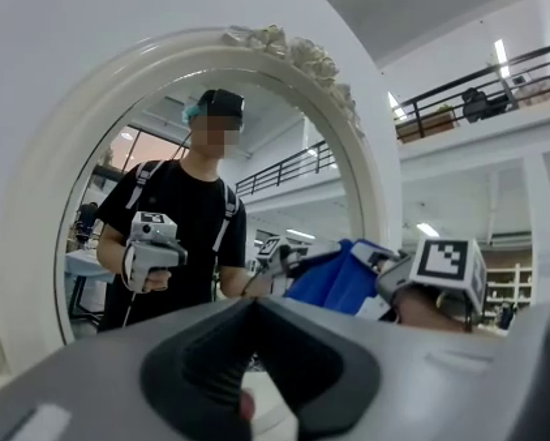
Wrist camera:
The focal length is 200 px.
**Say whether the point at 407,161 is located less than 3000 millimeters from the camera that shot this. (Y/N)**
Y.

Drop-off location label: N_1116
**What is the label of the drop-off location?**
N_1116

**camera distance: the point at 402,281 less than the point at 317,299? (Y/N)**
Y.

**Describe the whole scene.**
A person in a black T-shirt and dark cap is reflected in a rounded mirror with a pale frame, holding a handheld device with a black-and-white square marker. A blue item is in front of the mirror beside another marked device, and dark gripper jaws fill the foreground. Behind is a bright indoor space with white walls and an upper level with a railing.

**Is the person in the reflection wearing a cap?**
Yes, the person is wearing a dark cap.

**Report the point-to-point distance between the point at 140,34 and the cloth near 342,275.**
Approx. 424 millimeters.

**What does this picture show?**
It shows a gripper's view of a pale-framed mirror reflecting a person who wears a backpack and holds a handheld device.

